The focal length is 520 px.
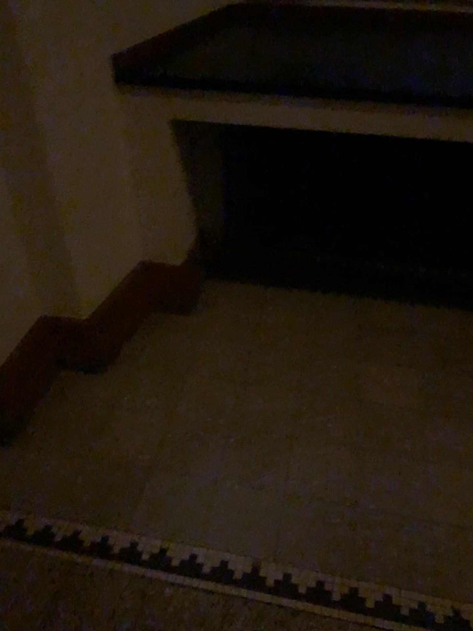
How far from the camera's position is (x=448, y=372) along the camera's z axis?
1882 millimetres

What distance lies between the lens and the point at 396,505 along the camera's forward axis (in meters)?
1.46

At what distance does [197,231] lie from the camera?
211cm

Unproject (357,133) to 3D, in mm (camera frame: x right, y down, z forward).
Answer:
(380, -548, 1624)

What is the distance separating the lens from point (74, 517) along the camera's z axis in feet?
4.67

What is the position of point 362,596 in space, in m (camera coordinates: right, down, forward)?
(0.31, 0.70, 1.27)

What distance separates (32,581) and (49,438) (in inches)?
17.3

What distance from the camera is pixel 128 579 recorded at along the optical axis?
4.25 feet

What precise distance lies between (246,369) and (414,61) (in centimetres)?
149

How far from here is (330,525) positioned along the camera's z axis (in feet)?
4.64

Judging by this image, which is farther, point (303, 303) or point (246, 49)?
point (246, 49)

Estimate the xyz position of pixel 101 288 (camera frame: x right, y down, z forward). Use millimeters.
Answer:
(-467, -71, 1809)

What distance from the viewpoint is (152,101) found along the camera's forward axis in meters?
1.65

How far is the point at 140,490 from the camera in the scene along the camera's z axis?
4.88ft

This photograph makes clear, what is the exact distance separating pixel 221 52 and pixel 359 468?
5.72 ft

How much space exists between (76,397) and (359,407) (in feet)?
3.13

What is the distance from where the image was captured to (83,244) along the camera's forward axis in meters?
1.64

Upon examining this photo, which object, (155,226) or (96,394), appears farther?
(155,226)

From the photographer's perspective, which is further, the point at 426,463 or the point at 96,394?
the point at 96,394

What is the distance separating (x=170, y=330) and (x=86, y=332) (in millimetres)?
346

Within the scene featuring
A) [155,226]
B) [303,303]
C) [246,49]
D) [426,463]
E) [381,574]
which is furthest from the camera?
[246,49]

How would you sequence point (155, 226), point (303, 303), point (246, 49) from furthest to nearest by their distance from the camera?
point (246, 49), point (303, 303), point (155, 226)

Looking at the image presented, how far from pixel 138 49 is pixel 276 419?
4.13 ft
